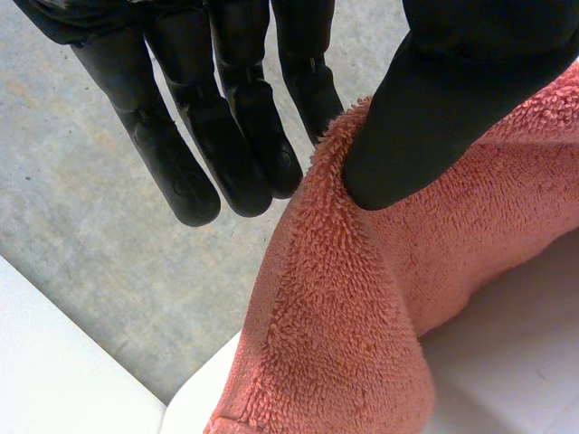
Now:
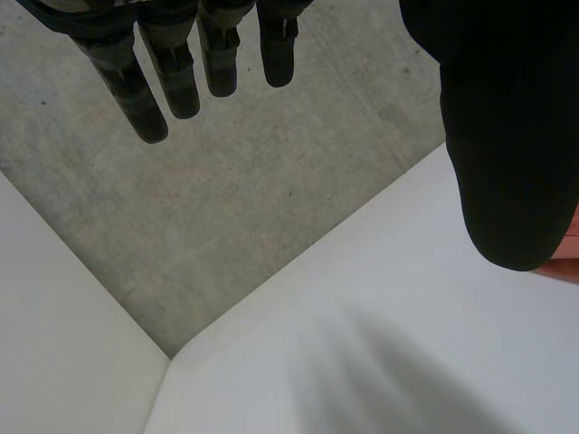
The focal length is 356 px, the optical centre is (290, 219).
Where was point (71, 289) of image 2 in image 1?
[67, 352]
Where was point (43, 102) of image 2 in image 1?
[28, 178]
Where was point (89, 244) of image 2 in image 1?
[80, 305]
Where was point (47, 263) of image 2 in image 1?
[43, 330]
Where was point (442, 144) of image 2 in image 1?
hidden
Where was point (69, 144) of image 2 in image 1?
[54, 213]
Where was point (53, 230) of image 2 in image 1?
[44, 295]
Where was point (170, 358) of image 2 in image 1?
[166, 404]
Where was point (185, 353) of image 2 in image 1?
[179, 398]
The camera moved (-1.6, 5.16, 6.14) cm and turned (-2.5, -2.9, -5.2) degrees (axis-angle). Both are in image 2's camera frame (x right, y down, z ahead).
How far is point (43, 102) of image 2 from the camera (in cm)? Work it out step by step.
Same point in image 1: (28, 178)
Lens distortion: small
Corrected for the turn = (28, 178) rotated by (2.5, 2.9, 5.2) degrees = (58, 142)
Disparity in y = 142 - 102 = 40 px
Pixels from centre = 142 - 219 = -77 px
Depth = (focal length × move down - pixels from centre × move ahead) / disparity = (356 × 5.16 - (-77) × 6.14) / 40 = (1836.96 - (-472.78)) / 40 = 2309.74 / 40 = 57.7 cm
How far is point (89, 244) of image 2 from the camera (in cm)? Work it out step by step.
Same point in image 1: (80, 305)
Lens distortion: small
Corrected for the turn = (80, 305) rotated by (2.5, 2.9, 5.2) degrees = (99, 269)
Disparity in y = 269 - 244 = 25 px
Pixels from centre = 269 - 219 = 50 px
Depth = (focal length × move down - pixels from centre × move ahead) / disparity = (356 × 5.16 - 50 × 6.14) / 25 = (1836.96 - 307) / 25 = 1529.96 / 25 = 61.2 cm
